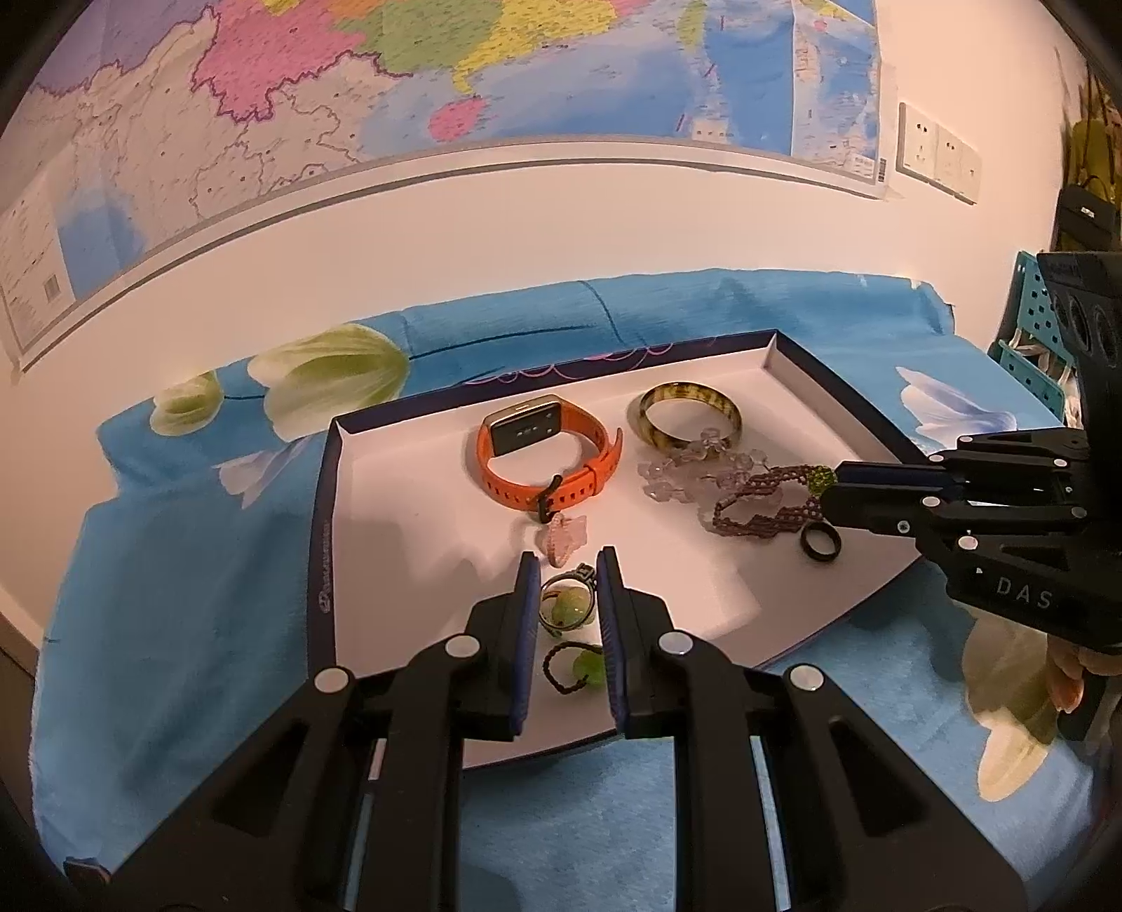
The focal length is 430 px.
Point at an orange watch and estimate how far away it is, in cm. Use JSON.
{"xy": [519, 426], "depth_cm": 22.1}
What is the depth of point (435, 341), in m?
0.285
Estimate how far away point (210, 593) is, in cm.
15.6
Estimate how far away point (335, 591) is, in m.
0.152
